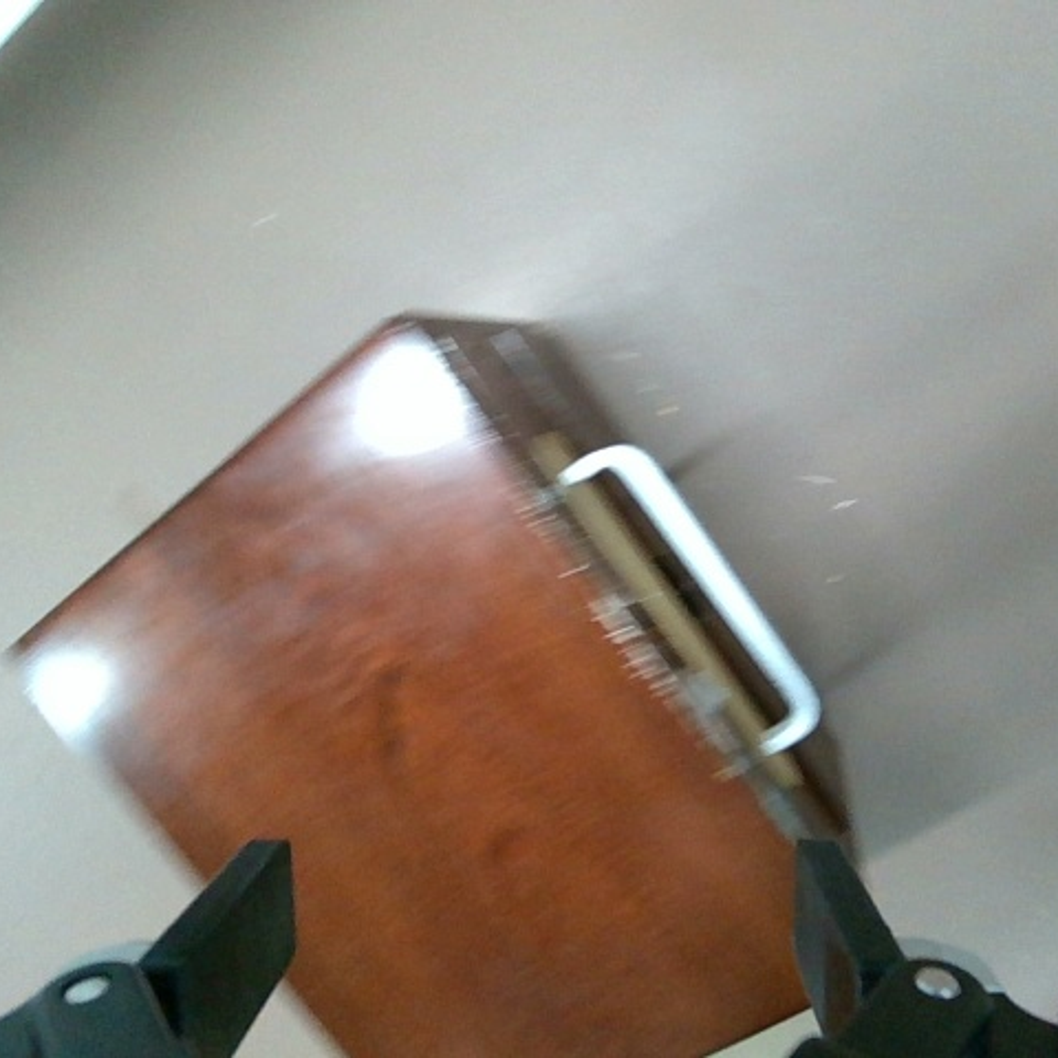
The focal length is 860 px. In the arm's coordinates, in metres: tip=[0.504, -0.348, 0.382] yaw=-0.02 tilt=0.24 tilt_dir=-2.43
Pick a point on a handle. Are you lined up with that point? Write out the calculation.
Handle: at (631, 463)
Going straight down, the gripper lands at: (694, 484)
Offset right in the image ≈ -0.018 m
Offset up in the image ≈ 0.038 m
Image right, in the arm's axes = (cos(yaw), sin(yaw)) = (cos(-0.02), sin(-0.02)) = (1.000, -0.020)
Image up, in the arm's axes = (-sin(yaw), cos(yaw)) = (0.020, 1.000)
Move = offset right × image right + offset up × image up = -0.018 × (1.000, -0.020) + 0.038 × (0.020, 1.000) = (-0.017, 0.038) m
New position = tip + move = (0.504, -0.348) + (-0.017, 0.038) = (0.487, -0.310) m
Length of the move = √((-0.017)² + 0.038²) = 0.042 m
Lined up (within 0.02 m)? 0.042 ≥ 0.02, so no
